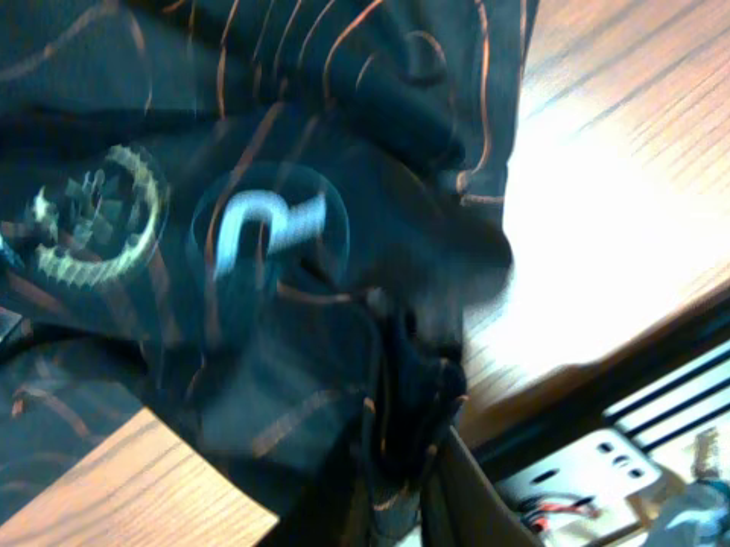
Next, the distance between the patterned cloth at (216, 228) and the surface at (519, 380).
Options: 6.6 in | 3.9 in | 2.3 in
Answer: 6.6 in
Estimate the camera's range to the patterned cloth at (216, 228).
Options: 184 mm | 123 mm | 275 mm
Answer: 184 mm
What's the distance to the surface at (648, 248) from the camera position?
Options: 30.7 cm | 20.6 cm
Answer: 20.6 cm
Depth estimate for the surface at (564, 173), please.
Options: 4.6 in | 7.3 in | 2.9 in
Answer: 7.3 in
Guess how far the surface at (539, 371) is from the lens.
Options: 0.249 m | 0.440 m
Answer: 0.249 m
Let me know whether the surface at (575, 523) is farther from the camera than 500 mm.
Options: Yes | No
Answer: No
